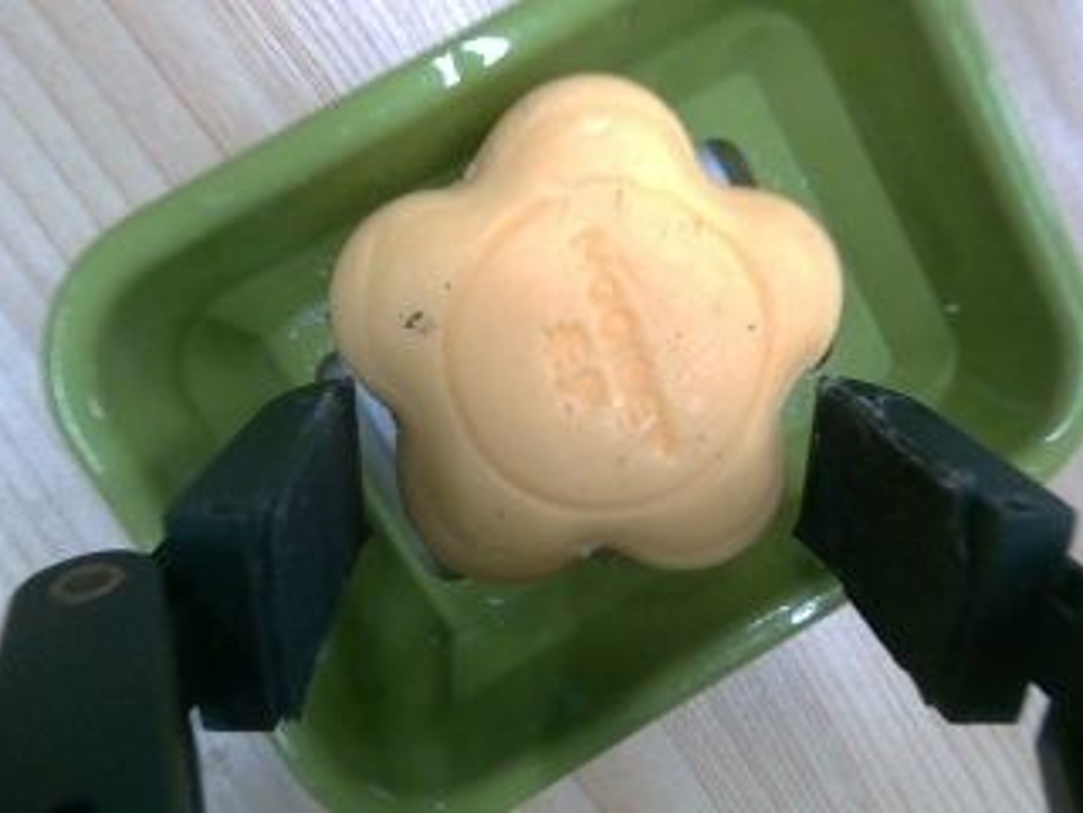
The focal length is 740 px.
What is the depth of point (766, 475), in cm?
7.4
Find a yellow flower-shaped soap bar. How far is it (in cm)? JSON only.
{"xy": [587, 296], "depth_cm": 6.8}
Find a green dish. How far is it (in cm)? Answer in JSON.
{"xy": [489, 682], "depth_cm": 11.4}
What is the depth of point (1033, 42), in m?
0.14
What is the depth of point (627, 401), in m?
0.07
